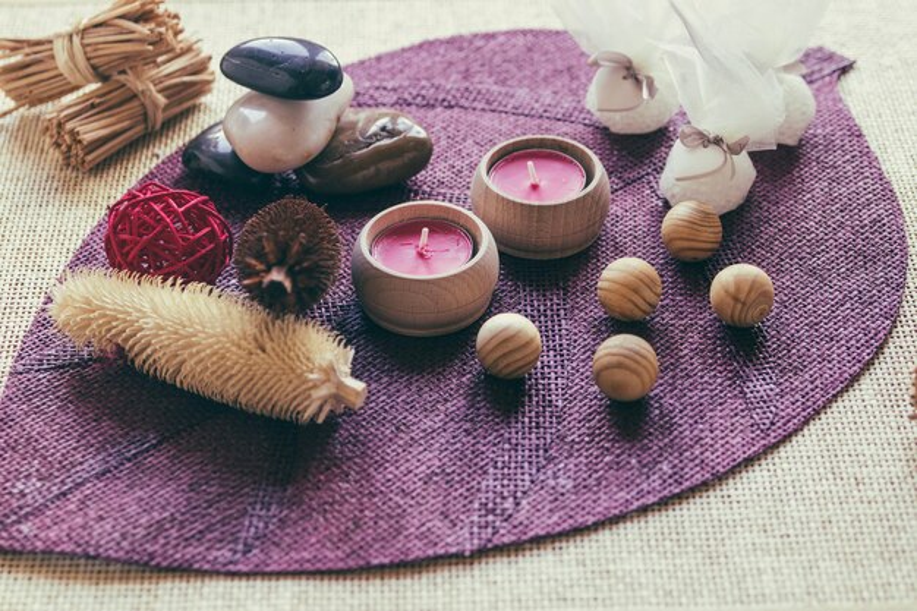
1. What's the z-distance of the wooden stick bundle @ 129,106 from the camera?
I'd estimate 766 mm.
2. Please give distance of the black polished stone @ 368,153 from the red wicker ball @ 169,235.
I'd say 105 mm.
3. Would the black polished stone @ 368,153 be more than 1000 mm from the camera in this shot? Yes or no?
no
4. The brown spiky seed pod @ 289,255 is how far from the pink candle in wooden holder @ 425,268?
64 mm or so.
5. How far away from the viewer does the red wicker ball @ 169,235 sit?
Estimated at 652 mm.
